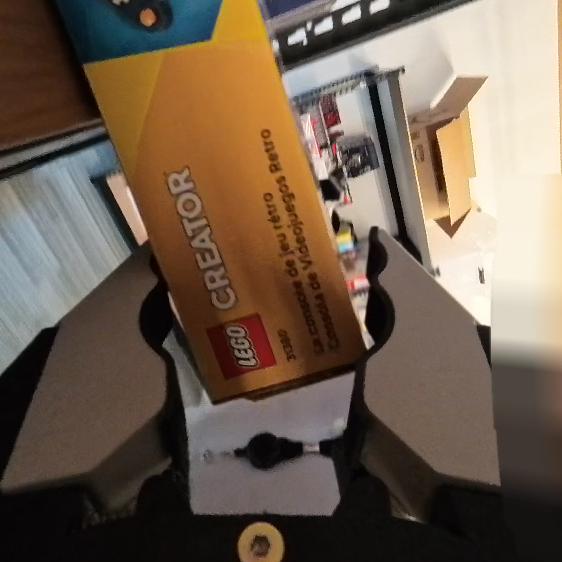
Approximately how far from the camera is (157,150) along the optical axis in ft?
0.320

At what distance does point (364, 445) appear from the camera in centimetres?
7.4

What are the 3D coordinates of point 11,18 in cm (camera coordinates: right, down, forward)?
(-5.6, -5.4, 8.0)

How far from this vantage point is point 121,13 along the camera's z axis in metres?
0.090

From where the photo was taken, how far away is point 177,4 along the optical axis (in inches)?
3.53

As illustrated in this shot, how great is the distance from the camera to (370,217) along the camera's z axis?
3036mm

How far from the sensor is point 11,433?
0.068 metres

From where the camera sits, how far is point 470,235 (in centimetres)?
267.0

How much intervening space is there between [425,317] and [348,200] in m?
2.809

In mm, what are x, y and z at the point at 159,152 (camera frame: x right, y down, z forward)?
(-30, -32, 98)

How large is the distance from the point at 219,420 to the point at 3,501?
1.100 ft

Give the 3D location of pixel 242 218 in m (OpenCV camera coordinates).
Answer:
(-0.010, -0.016, 0.102)

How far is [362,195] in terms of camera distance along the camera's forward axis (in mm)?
2951

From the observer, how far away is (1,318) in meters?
1.460
